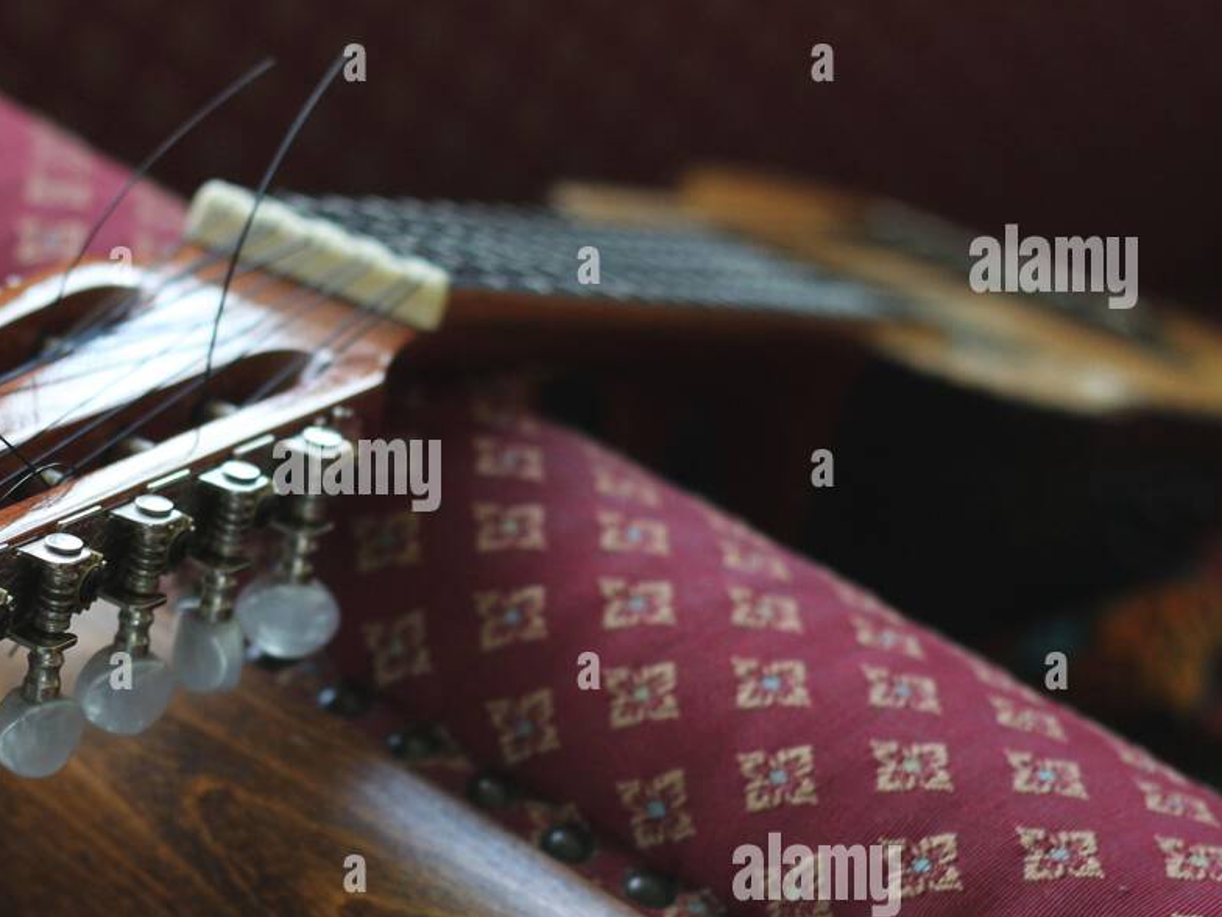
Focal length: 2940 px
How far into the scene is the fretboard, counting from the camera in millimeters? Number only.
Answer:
716
